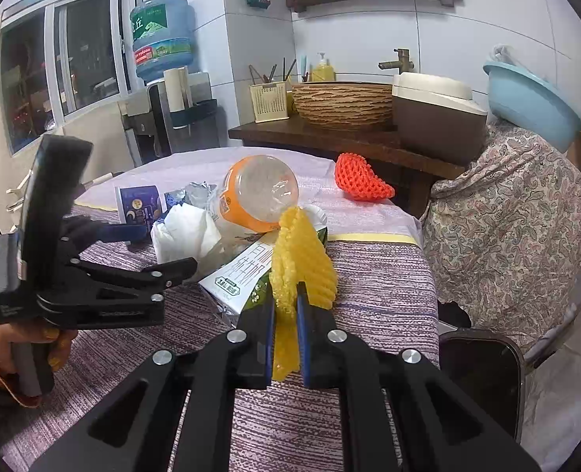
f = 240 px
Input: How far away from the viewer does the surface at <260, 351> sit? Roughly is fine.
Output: 7 centimetres
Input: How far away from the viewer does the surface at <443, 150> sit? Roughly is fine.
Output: 43 centimetres
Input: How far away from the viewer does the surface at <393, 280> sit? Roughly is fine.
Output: 21 centimetres
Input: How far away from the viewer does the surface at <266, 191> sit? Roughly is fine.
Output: 17 centimetres
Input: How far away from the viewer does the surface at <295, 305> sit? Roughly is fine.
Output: 11 centimetres
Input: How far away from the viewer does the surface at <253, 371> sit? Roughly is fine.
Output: 7 centimetres
